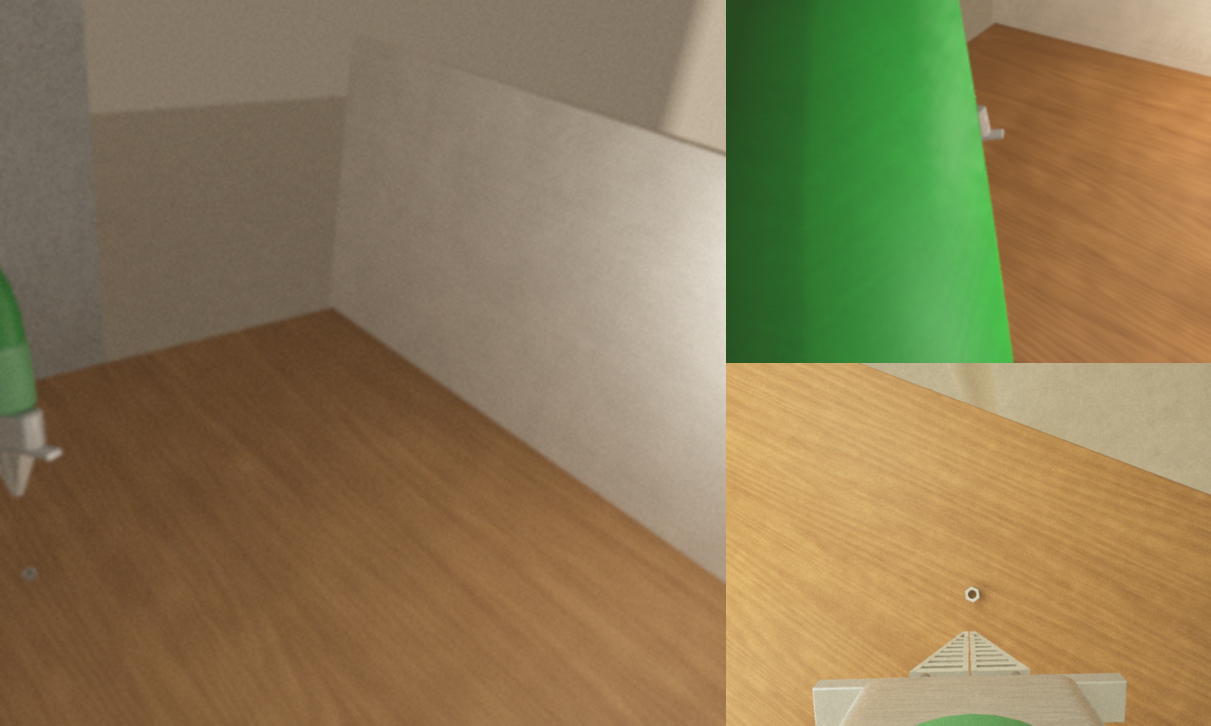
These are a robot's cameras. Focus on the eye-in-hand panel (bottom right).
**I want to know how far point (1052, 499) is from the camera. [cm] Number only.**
24.2

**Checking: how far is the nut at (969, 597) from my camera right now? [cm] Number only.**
24.9

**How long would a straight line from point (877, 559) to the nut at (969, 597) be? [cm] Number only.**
10.6

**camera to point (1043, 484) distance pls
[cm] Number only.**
24.5

